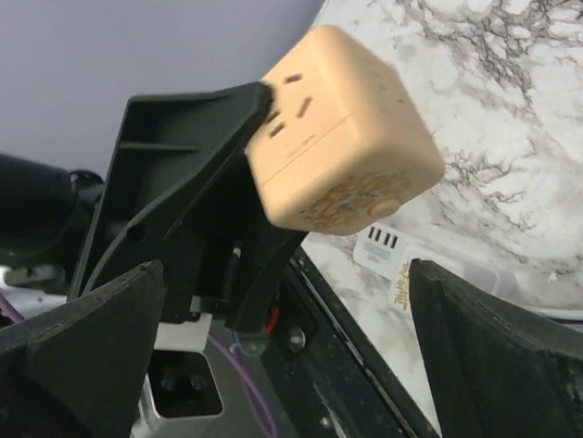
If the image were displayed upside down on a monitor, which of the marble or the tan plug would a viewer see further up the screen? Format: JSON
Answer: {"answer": "the tan plug"}
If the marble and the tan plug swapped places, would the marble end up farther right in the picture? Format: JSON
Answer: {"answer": "no"}
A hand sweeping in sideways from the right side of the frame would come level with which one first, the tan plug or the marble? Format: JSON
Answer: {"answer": "the marble"}
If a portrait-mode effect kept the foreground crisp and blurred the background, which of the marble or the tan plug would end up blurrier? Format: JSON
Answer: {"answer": "the marble"}
